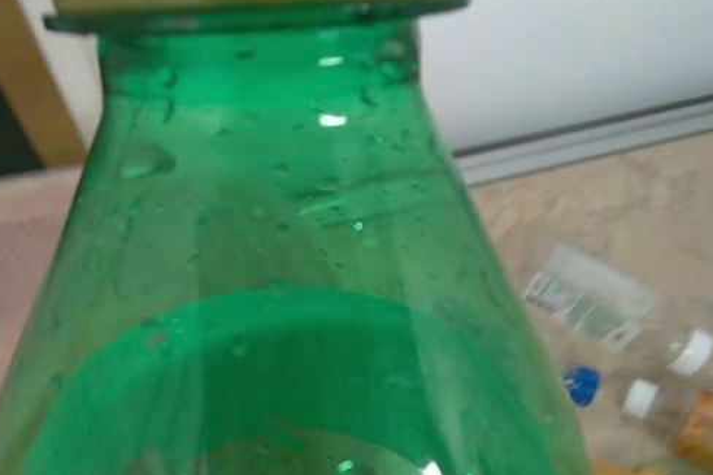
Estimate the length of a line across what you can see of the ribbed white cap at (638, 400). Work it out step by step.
Actual span ~ 3.3 cm
Edges: (632, 416), (648, 380)
Apparent span = sqrt((648 - 632)**2 + (416 - 380)**2) = 39 px
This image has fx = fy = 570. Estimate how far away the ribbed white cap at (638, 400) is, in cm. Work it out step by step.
Depth = focal length * actual span / apparent span = 570 * 3.3 / 39 = 48.2 cm
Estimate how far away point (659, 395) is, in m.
0.468
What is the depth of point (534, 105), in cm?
69.1
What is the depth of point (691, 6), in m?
0.622
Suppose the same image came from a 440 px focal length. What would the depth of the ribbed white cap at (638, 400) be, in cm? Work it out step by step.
Depth = focal length * actual span / apparent span = 440 * 3.3 / 39 = 37.2 cm
